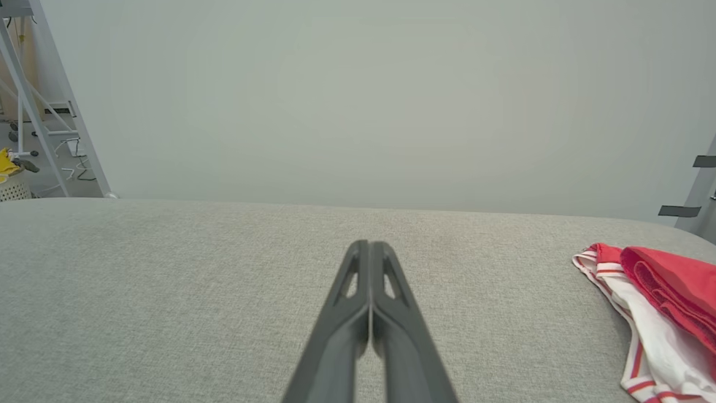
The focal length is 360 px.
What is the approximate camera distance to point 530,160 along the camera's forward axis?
0.614m

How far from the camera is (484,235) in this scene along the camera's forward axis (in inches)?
15.97

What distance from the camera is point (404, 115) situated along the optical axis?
2.030 ft

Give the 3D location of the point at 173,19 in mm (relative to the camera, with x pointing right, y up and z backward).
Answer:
(-320, 316, -628)

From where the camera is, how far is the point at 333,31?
22.95 inches

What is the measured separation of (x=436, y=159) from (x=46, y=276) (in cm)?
55.6

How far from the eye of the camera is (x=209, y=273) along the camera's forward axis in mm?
339

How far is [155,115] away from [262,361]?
2.134 ft

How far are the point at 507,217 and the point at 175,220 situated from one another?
1.378 feet

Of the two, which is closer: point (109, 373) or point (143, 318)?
point (109, 373)

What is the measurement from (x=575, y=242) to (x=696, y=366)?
18.3cm

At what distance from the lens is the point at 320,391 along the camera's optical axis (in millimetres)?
60

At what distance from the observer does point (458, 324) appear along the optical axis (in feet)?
0.907

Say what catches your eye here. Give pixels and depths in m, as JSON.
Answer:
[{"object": "garment", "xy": [707, 339], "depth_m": 0.215}]

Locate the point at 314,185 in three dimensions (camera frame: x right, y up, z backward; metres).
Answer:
(-0.087, 0.031, -0.712)

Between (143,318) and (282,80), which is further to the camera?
(282,80)

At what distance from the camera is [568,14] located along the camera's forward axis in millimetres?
515

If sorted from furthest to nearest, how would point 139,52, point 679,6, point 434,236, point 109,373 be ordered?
point 139,52, point 679,6, point 434,236, point 109,373
